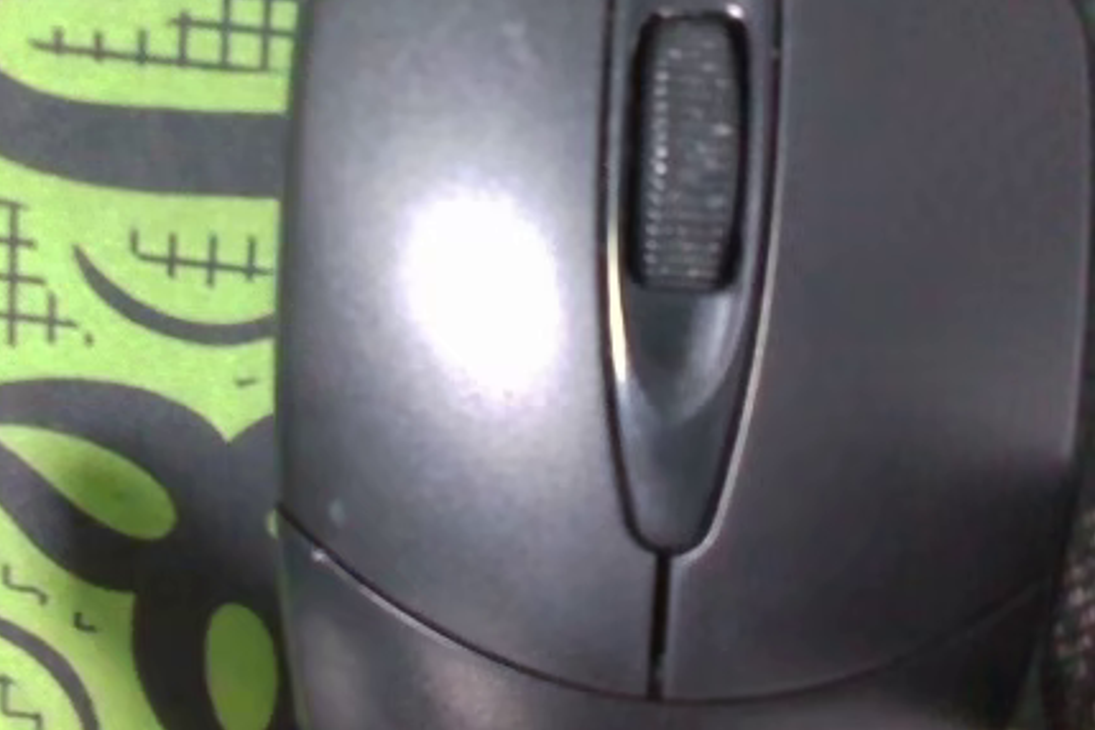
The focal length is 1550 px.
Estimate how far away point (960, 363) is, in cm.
11.0
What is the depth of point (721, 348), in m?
0.108
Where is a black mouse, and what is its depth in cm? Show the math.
Position in the image: (677, 282)
Endpoints: (282, 299), (1083, 299)
Apparent size = 1083 - 282 = 801 px
Real size ≈ 5.8 cm
Distance = focal length · real size / apparent size = 1550 · 5.8 / 801 = 11.2 cm
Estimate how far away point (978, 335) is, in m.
0.110
